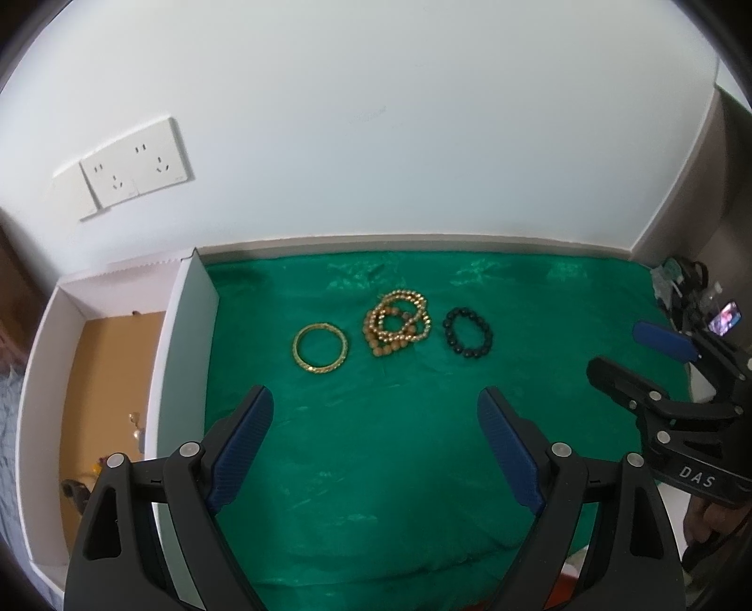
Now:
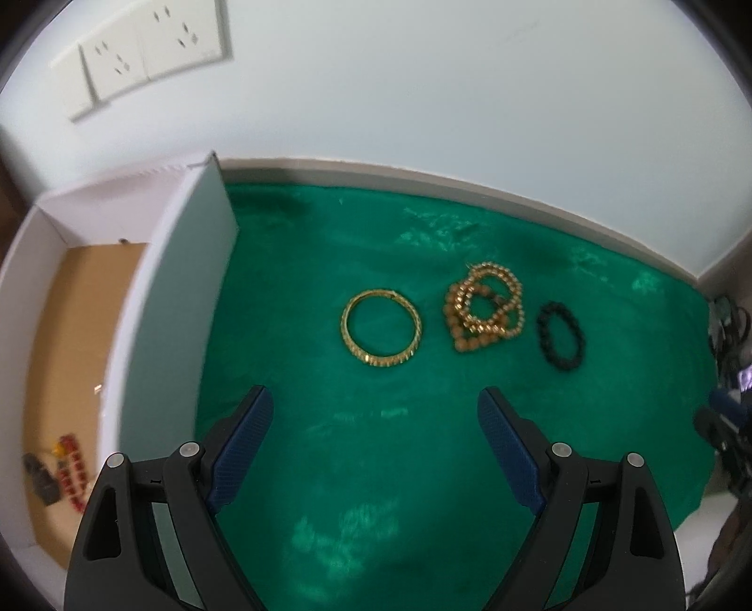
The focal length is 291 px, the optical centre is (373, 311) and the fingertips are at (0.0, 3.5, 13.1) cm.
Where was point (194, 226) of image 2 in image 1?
[191, 298]
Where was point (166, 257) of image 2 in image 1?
[176, 319]
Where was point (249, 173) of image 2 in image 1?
[219, 256]
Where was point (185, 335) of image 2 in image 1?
[193, 369]
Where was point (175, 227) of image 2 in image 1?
[179, 299]
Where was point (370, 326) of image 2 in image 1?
[312, 349]
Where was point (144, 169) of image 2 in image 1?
[150, 261]
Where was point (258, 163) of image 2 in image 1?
[224, 248]
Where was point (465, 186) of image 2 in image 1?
[369, 238]
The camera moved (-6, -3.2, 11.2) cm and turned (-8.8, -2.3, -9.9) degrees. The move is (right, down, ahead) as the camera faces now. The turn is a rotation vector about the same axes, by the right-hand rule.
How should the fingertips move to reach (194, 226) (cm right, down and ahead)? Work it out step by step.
Match in image 1: (191, 298)
Lens distortion: too large to triangulate
Depth ≈ 17.4 cm
Right of the camera ≈ -12.8 cm
Down from the camera ≈ -6.2 cm
Offset = (right, down, depth) - fingertips = (-12.8, -6.2, 17.4) - (0.0, 3.5, 13.1) = (-12.8, -9.7, 4.3) cm
Between the fingers? no
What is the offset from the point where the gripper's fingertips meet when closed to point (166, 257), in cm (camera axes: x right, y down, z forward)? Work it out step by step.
Match in image 1: (176, 319)
Lens distortion: too large to triangulate
Depth ≈ 14.4 cm
Right of the camera ≈ -12.8 cm
Down from the camera ≈ -3.3 cm
Offset = (right, down, depth) - fingertips = (-12.8, -3.3, 14.4) - (0.0, 3.5, 13.1) = (-12.8, -6.8, 1.3) cm
Between the fingers? no
